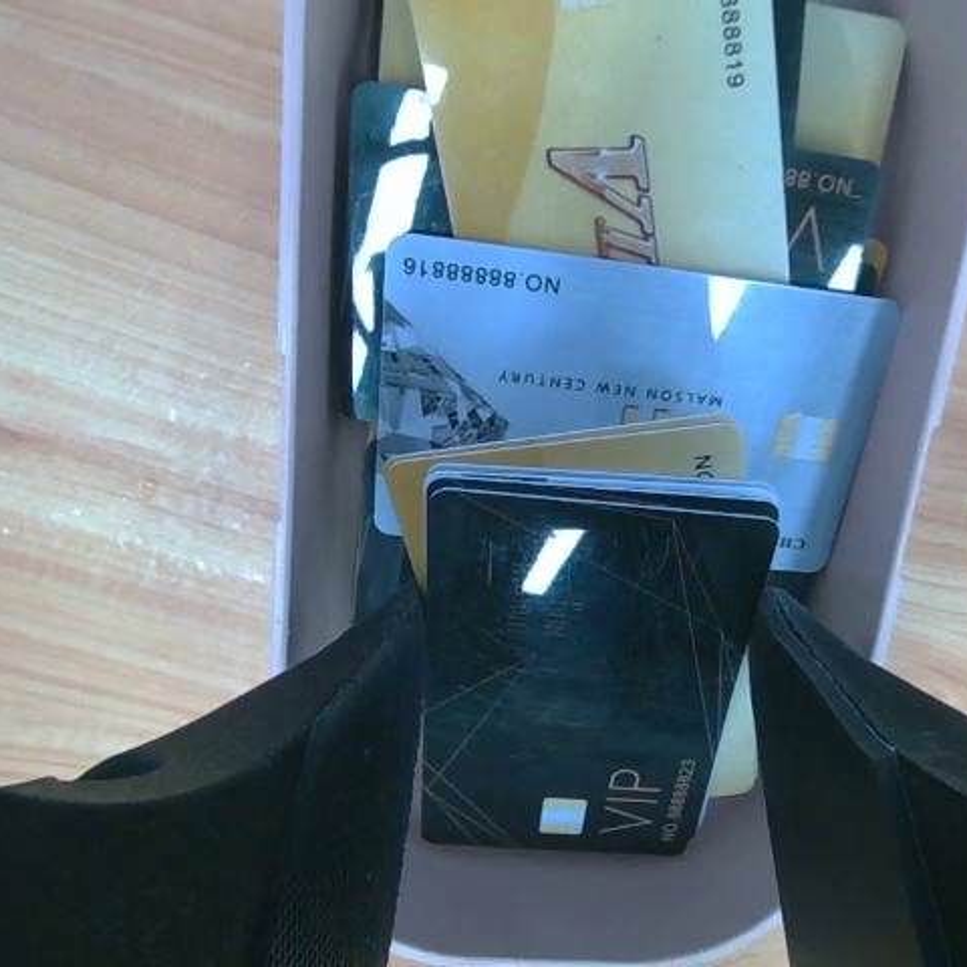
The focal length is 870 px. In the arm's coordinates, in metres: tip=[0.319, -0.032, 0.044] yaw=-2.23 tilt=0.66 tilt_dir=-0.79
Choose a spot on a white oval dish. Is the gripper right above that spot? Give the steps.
White oval dish: at (311, 403)
Spot straight below the gripper: (601, 600)
Offset right in the image ≈ -0.047 m
Offset up in the image ≈ 0.033 m
Image right, in the arm's axes = (cos(yaw), sin(yaw)) = (cos(-2.23), sin(-2.23)) = (-0.612, -0.790)
Image up, in the arm's axes = (-sin(yaw), cos(yaw)) = (0.790, -0.612)
Move = offset right · image right + offset up · image up = -0.047 · (-0.612, -0.790) + 0.033 · (0.790, -0.612) = (0.055, 0.017) m
Target = tip + move = (0.319, -0.032) + (0.055, 0.017) = (0.374, -0.015) m
Distance to move = √(0.055² + 0.017²) = 0.058 m
Lined up (within 0.02 m)? 0.058 ≥ 0.02, so no
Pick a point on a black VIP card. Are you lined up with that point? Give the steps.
Black VIP card: at (593, 645)
Spot straight below the gripper: (601, 600)
Offset right in the image ≈ -0.002 m
Offset up in the image ≈ -0.005 m
Image right, in the arm's axes = (cos(yaw), sin(yaw)) = (cos(-2.23), sin(-2.23)) = (-0.612, -0.790)
Image up, in the arm's axes = (-sin(yaw), cos(yaw)) = (0.790, -0.612)
Move = offset right · image right + offset up · image up = -0.002 · (-0.612, -0.790) + (-0.005) · (0.790, -0.612) = (-0.003, 0.005) m
Target = tip + move = (0.319, -0.032) + (-0.003, 0.005) = (0.316, -0.027) m
Distance to move = √((-0.003)² + 0.005²) = 0.006 m
Lined up (within 0.02 m)? 0.006 < 0.02, so yes
